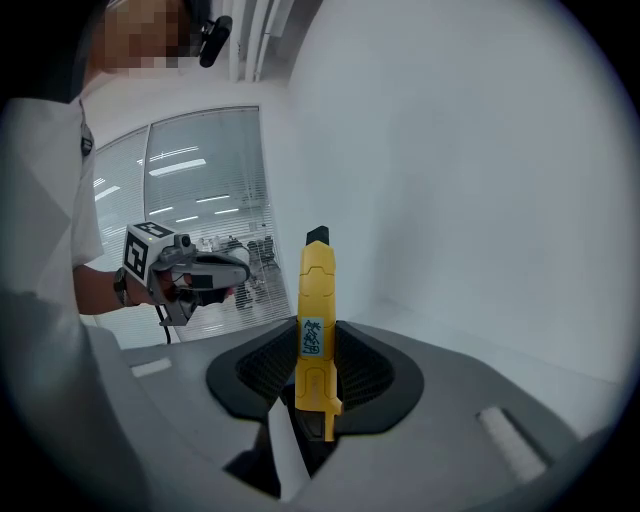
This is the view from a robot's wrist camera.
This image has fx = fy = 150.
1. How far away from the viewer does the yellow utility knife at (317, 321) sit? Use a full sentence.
The yellow utility knife at (317, 321) appears at a camera distance of 10.8 centimeters.
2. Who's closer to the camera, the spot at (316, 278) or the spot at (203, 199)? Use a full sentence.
Comparing how far the spot at (316, 278) and the spot at (203, 199) are from the camera, the nearer is the spot at (316, 278).
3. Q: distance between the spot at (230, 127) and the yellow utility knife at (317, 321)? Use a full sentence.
The vector from the spot at (230, 127) to the yellow utility knife at (317, 321) has a length of 117.2 centimeters.
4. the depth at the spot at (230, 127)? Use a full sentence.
The camera depth at the spot at (230, 127) is 68.8 centimeters.
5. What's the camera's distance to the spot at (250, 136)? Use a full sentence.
From the lens, the spot at (250, 136) is about 74.2 centimeters away.
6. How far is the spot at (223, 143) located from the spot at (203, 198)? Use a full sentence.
The 3D distance between the spot at (223, 143) and the spot at (203, 198) comes to 36.2 centimeters.
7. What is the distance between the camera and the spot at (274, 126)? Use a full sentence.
The camera is separated from the spot at (274, 126) by 76.7 centimeters.
